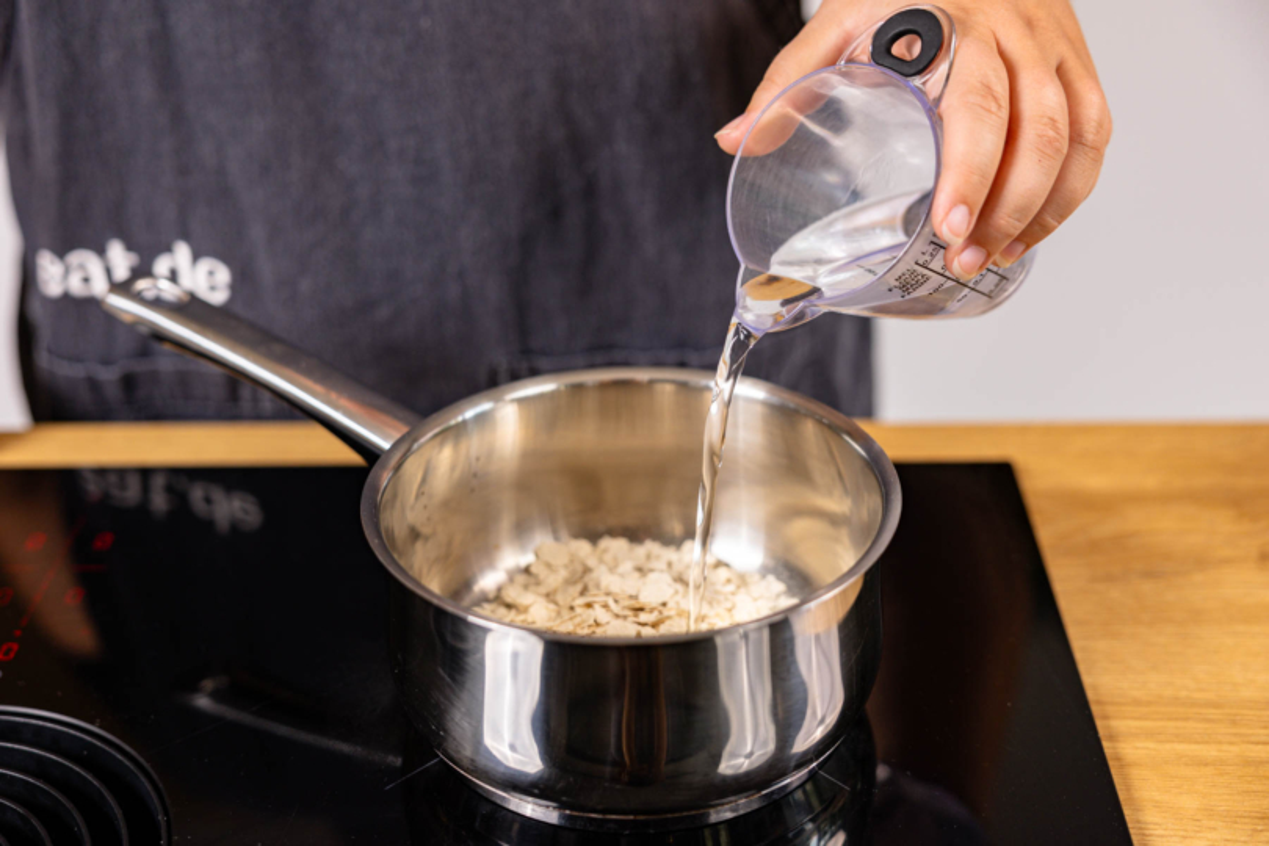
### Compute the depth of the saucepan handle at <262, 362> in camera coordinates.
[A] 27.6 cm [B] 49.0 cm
B

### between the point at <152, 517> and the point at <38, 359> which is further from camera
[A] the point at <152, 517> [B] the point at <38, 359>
B

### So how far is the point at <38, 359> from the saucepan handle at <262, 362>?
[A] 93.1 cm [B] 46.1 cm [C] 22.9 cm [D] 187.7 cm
C

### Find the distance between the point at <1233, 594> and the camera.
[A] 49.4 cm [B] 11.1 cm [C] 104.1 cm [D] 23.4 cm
A

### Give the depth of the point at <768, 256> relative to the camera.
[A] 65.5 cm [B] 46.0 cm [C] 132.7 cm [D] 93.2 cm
B

